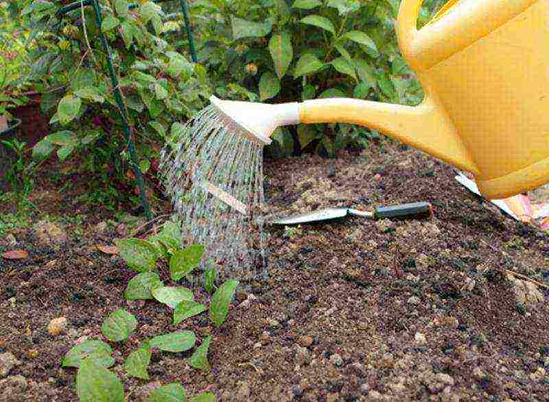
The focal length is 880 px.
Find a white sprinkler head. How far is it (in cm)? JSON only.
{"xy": [257, 117], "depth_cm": 127.7}
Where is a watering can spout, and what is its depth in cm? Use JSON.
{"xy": [398, 124], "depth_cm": 131.6}
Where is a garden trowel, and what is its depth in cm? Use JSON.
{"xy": [356, 213], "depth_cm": 151.7}
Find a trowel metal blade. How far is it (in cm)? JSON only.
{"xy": [313, 216], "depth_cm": 150.8}
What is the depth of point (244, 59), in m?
1.881
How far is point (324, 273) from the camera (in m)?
1.377
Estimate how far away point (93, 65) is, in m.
1.503
